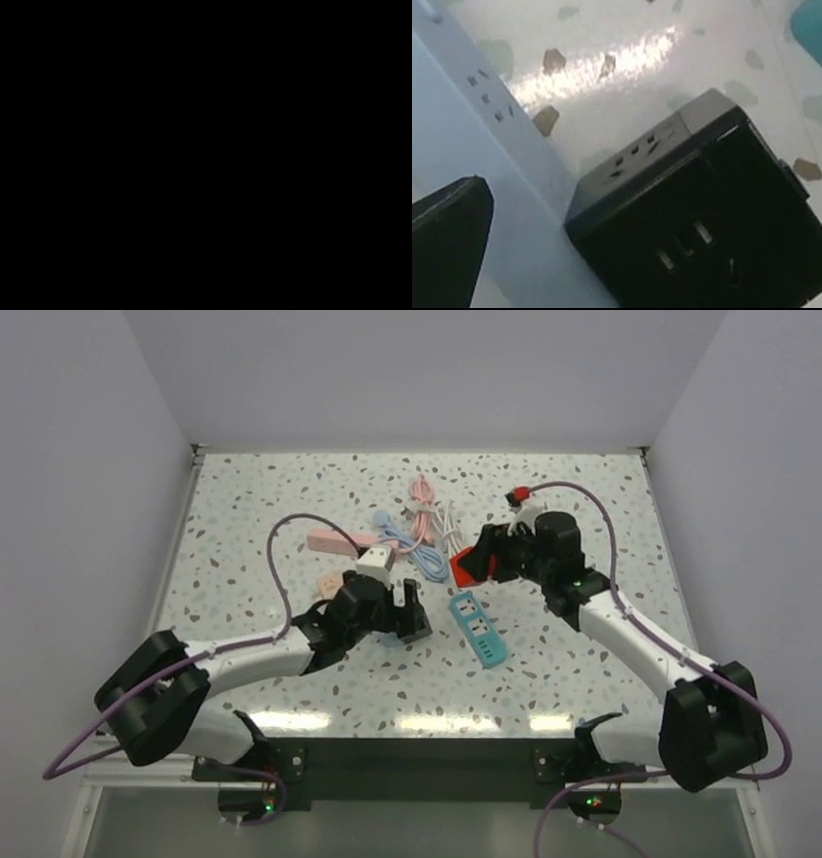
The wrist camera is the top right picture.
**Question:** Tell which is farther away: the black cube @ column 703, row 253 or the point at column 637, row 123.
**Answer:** It's the point at column 637, row 123.

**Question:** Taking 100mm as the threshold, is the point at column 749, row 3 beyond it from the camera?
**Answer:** Yes

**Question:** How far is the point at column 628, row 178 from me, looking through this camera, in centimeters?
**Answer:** About 16.6cm from the camera.

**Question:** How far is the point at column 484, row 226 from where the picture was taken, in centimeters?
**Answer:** Estimated at 15.2cm.

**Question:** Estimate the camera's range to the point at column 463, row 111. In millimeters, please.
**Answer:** About 164mm.

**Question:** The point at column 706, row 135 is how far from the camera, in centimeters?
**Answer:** About 15.8cm.

